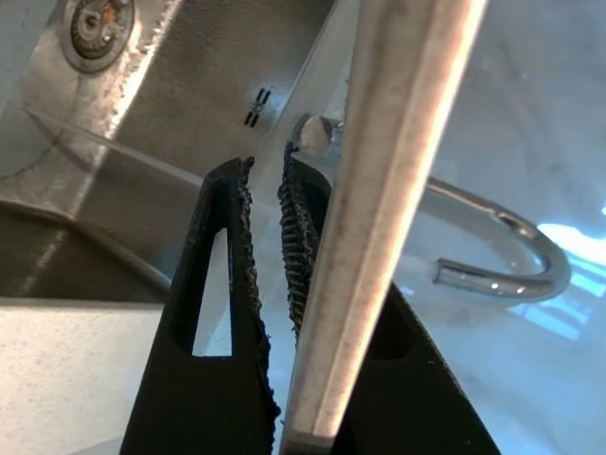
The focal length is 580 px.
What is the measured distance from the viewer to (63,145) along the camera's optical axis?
0.65 meters

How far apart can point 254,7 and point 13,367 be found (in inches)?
19.98

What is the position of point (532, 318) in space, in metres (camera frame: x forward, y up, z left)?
(0.715, -0.102, -0.257)

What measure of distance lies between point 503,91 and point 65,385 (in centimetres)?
60.5

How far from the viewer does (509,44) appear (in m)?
0.76

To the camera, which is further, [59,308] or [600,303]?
[600,303]

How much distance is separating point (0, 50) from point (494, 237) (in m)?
0.60

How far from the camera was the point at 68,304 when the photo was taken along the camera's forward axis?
16.71 inches

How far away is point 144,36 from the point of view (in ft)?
2.31

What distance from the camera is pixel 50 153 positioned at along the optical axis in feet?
2.09

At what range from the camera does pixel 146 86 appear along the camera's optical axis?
2.369 feet

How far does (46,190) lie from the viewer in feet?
2.14

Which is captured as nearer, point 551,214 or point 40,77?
point 40,77

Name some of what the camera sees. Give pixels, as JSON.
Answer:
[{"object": "cutting board", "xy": [400, 99]}]

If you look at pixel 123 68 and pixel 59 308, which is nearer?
pixel 59 308

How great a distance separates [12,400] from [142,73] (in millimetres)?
451

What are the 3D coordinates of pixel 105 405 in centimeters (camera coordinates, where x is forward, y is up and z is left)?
(55.2, -17.4, 19.3)

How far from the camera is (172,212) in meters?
0.69
